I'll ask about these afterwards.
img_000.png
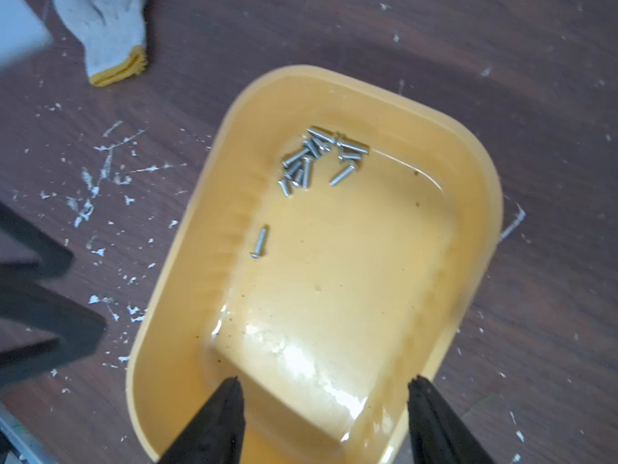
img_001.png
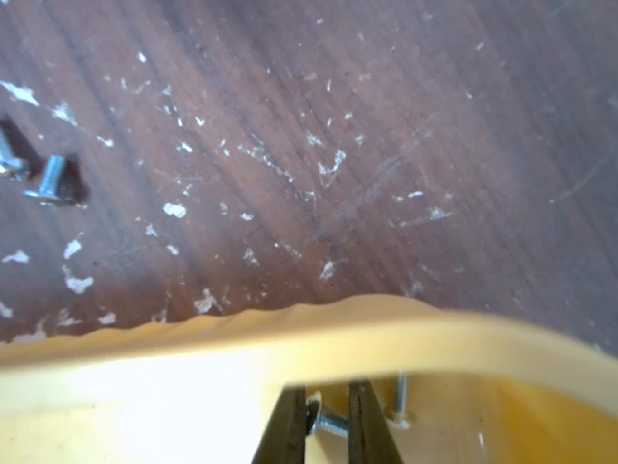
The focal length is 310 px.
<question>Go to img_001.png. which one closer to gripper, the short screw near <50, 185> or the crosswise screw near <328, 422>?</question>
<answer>It would be the crosswise screw.</answer>
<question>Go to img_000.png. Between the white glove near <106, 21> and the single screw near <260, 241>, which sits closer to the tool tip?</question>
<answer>The single screw.</answer>
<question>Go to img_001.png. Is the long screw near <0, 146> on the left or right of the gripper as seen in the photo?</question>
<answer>Going by the photo, left.</answer>
